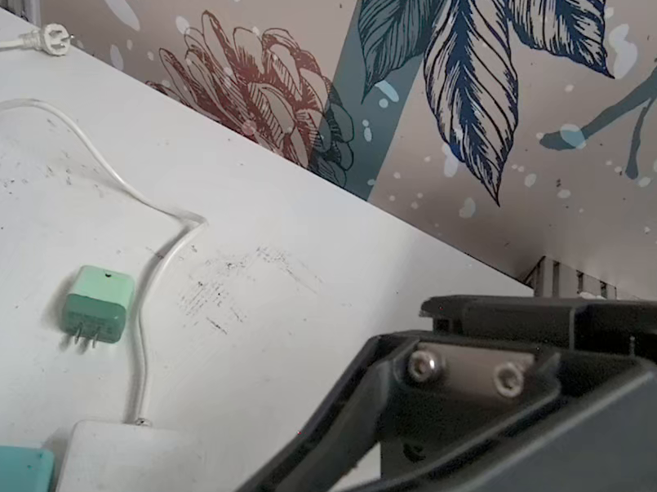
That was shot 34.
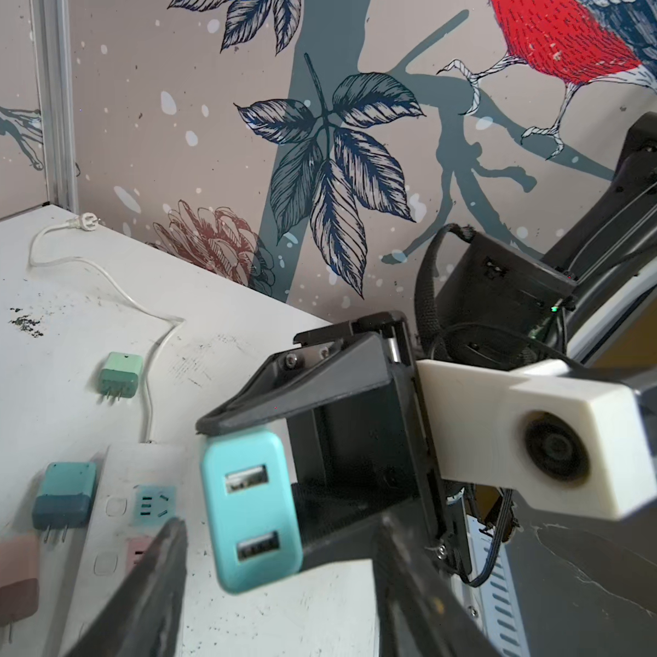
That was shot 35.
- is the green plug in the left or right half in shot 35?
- Left.
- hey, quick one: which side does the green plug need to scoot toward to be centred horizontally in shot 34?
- Right.
